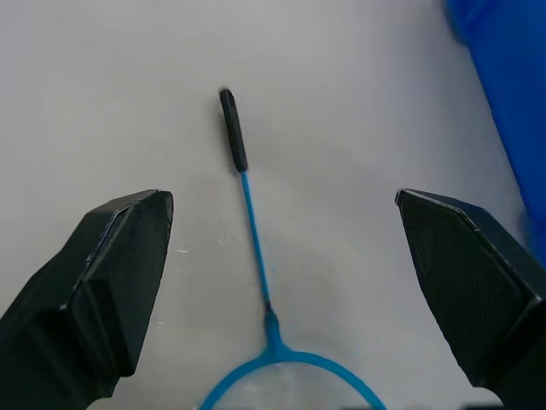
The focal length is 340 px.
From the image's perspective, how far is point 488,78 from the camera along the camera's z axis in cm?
19.7

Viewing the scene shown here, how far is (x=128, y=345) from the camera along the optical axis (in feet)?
0.219

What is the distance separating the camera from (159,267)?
87 mm

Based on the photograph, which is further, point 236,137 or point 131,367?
point 236,137

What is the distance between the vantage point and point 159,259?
0.086 meters

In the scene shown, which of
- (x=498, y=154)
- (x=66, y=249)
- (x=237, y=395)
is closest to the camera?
(x=66, y=249)

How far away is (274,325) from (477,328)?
76 mm

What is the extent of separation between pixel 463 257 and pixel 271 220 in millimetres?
81

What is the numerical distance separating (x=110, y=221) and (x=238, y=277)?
0.070m

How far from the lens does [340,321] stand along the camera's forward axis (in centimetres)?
12.7

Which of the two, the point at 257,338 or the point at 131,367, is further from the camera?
the point at 257,338

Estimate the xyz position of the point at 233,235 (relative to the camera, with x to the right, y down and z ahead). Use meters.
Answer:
(-0.015, 0.013, 0.135)

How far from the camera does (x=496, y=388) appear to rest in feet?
0.203

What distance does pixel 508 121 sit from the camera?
0.606 feet

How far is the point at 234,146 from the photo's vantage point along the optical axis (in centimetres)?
14.4

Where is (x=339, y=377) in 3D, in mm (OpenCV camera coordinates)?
(26, 65, 122)

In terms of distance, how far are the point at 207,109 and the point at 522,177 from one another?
17.1 centimetres

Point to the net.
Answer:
(253,224)
